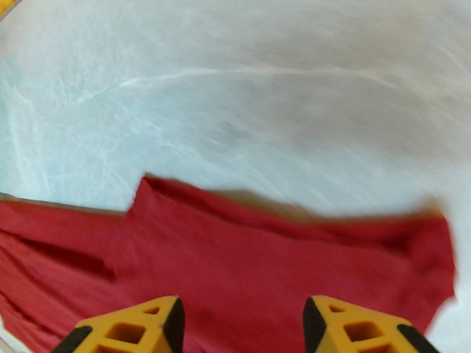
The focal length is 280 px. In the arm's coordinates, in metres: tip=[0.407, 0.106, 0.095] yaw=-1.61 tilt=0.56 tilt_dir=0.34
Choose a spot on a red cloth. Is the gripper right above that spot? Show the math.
Red cloth: at (244, 270)
Where the gripper would land: (270, 242)
Error right in the image ≈ -0.017 m
Error up in the image ≈ -0.021 m
Image right, in the arm's axes = (cos(yaw), sin(yaw)) = (cos(-1.61), sin(-1.61)) = (-0.039, -0.999)
Image up, in the arm's axes = (-sin(yaw), cos(yaw)) = (0.999, -0.039)
Move = error right × image right + error up × image up = -0.017 × (-0.039, -0.999) + (-0.021) × (0.999, -0.039) = (-0.020, 0.018) m
New position = tip + move = (0.407, 0.106) + (-0.020, 0.018) = (0.387, 0.124) m
Distance to move = √((-0.020)² + 0.018²) = 0.027 m
Lined up (within 0.02 m)? 0.027 ≥ 0.02, so no
